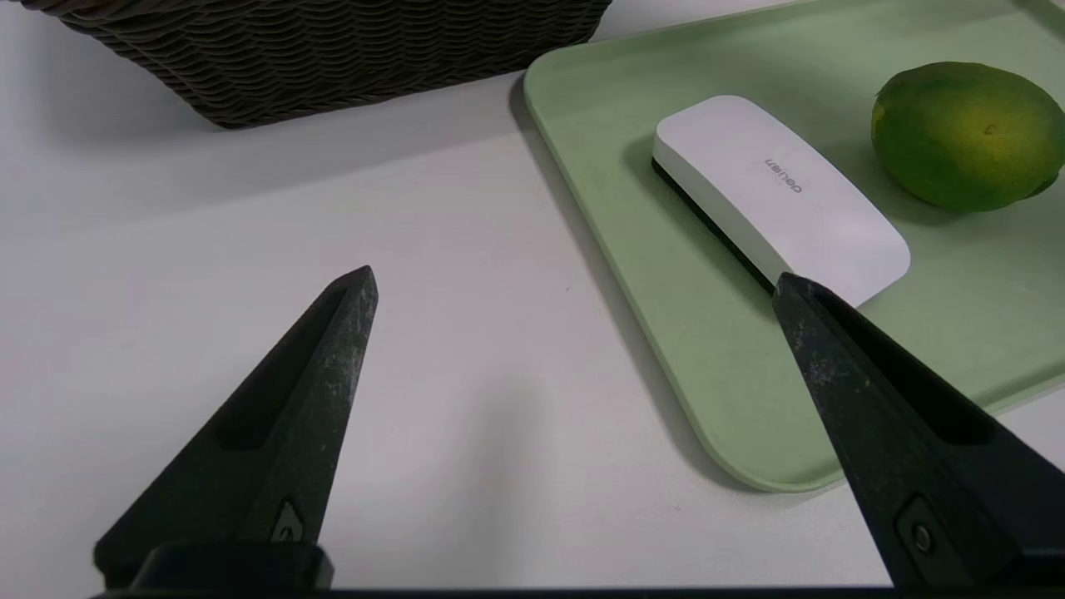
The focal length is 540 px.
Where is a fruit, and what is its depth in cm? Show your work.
Position in the image: (967, 121)
Edges: (968, 63), (968, 211)
Size in pixels = 211 - 63 = 148 px
Physical size ≈ 6.9 cm
Distance from the camera = focal length × physical size / size in pixels = 540 × 6.9 / 148 = 25.2 cm
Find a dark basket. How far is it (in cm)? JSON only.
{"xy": [268, 61], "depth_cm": 25.5}
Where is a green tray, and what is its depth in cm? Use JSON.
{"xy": [808, 55], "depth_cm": 34.6}
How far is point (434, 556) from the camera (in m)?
0.20
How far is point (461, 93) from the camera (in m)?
0.32
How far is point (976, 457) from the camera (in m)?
0.07
